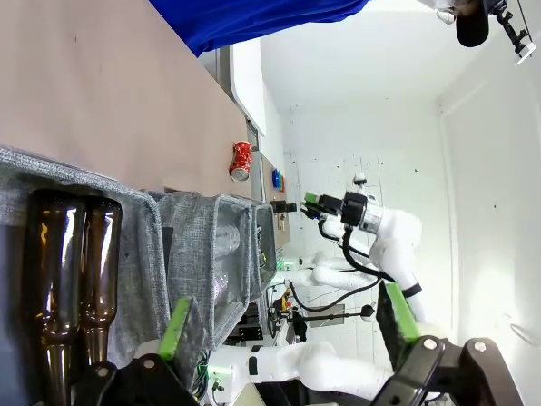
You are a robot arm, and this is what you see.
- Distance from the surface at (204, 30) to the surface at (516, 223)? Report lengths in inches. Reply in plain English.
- About 109.3 in apart.
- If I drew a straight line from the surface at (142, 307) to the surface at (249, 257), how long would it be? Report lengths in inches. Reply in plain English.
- Close to 14.4 in.
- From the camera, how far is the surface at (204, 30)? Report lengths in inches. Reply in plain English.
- Maybe 23.7 in.
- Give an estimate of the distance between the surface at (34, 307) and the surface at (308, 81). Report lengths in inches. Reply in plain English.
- ~132.4 in
